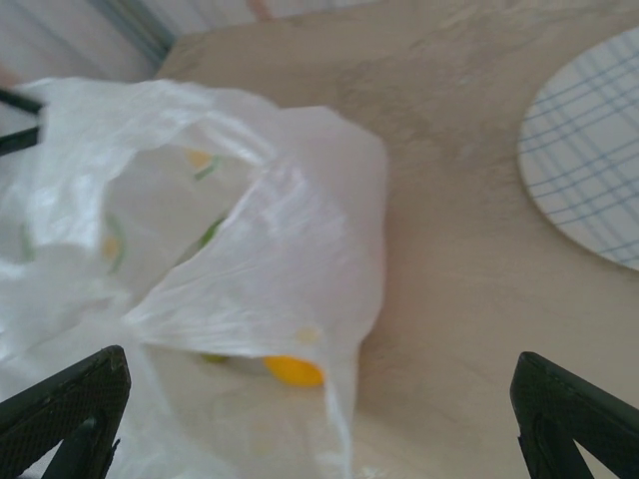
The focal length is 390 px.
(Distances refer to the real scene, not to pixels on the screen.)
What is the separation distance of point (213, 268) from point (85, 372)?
0.119m

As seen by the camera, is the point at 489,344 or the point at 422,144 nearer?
the point at 489,344

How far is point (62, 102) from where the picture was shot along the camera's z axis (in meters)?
0.210

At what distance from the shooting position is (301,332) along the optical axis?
0.195m

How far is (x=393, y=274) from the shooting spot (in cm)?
39.1

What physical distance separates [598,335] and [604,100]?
0.218 meters

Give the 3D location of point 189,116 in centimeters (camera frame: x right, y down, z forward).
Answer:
(-6.1, -5.8, 18.7)

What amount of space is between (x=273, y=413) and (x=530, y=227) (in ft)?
0.980

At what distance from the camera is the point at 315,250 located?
20.8 centimetres

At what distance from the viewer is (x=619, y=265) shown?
30.7cm

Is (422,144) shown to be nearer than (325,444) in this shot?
No

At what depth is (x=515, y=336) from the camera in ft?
1.051

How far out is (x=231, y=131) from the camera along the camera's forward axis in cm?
18.8

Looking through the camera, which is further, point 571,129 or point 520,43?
point 520,43

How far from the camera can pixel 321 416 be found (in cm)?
36.2

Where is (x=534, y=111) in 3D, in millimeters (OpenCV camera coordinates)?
(213, -123, 381)

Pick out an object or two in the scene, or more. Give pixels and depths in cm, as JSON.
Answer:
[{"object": "yellow-orange fruit", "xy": [295, 371], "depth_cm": 35.5}]

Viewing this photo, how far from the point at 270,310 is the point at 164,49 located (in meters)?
0.838
